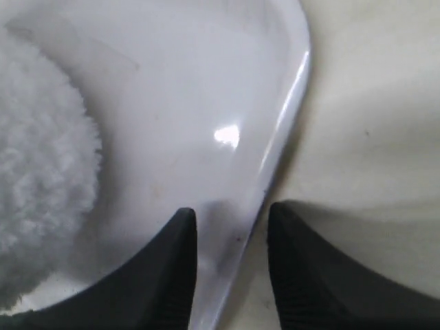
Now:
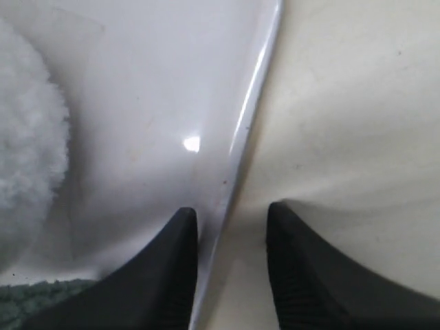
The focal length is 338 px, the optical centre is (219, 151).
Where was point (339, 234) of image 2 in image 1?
hidden
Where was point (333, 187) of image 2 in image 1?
hidden
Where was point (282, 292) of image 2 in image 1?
on the gripper
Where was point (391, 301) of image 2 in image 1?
on the gripper
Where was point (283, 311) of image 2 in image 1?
on the gripper
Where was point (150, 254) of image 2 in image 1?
on the gripper
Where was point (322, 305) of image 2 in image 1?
on the gripper
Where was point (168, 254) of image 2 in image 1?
on the gripper
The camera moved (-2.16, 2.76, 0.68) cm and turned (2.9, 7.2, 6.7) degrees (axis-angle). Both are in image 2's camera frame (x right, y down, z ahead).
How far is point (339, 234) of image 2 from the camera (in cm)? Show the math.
Same point in image 1: hidden, so can't triangulate
Depth by eye ~ 11.7 cm
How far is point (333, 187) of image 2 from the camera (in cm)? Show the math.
Same point in image 1: hidden, so can't triangulate
Depth by eye ~ 11.7 cm
